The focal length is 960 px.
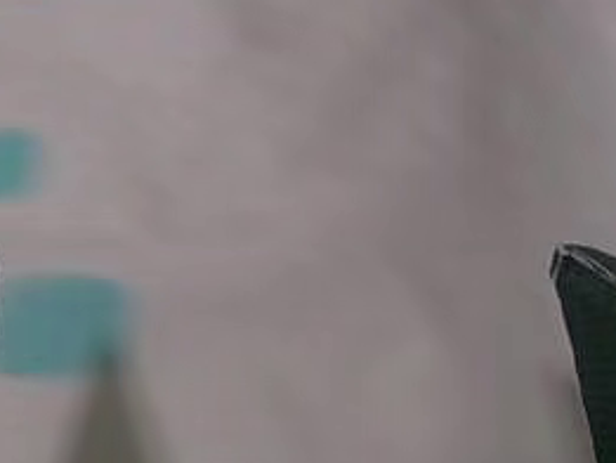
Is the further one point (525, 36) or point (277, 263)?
point (525, 36)

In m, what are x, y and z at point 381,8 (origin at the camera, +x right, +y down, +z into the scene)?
(0.015, -0.047, 0.201)

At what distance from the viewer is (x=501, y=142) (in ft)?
0.637

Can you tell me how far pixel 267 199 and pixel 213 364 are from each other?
32 millimetres

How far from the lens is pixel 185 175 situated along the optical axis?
0.568ft

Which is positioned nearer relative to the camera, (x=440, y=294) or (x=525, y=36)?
(x=440, y=294)

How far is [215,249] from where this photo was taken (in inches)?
6.57

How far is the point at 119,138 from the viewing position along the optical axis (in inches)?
6.93

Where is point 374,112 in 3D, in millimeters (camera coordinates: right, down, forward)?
(12, -23, 186)

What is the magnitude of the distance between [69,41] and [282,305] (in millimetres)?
71

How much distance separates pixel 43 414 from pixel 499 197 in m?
0.092

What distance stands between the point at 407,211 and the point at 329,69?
0.109ft

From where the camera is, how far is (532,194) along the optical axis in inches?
7.49

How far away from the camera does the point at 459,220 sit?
7.05 inches

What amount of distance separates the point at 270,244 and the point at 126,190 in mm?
28

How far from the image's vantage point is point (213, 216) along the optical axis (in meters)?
0.170

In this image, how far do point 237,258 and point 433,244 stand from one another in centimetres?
3.5

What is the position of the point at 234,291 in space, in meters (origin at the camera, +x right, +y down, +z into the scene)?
(-0.013, 0.010, 0.163)

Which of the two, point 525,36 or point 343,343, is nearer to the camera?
point 343,343

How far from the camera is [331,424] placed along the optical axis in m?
0.154

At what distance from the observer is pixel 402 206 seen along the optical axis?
0.177 metres
